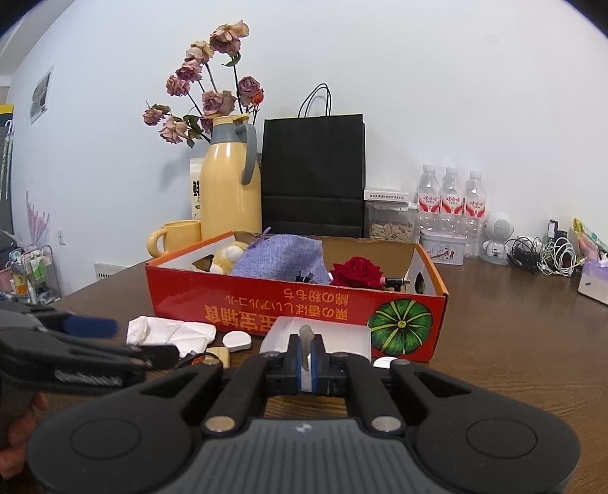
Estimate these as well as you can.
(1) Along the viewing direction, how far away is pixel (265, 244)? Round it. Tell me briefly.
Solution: Looking through the camera, pixel (265, 244) is about 0.31 m away.
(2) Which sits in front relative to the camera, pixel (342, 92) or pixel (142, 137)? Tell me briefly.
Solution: Between pixel (342, 92) and pixel (142, 137), the lens is nearest to pixel (342, 92).
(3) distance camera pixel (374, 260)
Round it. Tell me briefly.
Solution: From the viewpoint of this photo, pixel (374, 260) is 0.45 m away.
